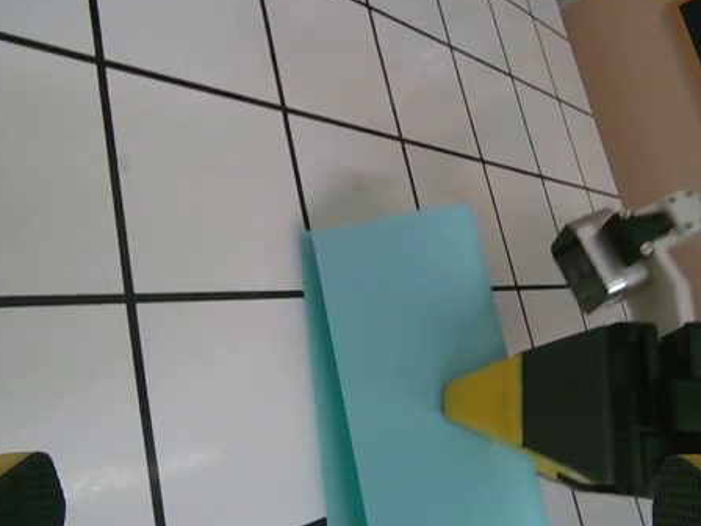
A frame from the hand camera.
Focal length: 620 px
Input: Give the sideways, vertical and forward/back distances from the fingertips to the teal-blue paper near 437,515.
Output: right by 3.6 cm, then down by 14.7 cm, then forward by 12.1 cm
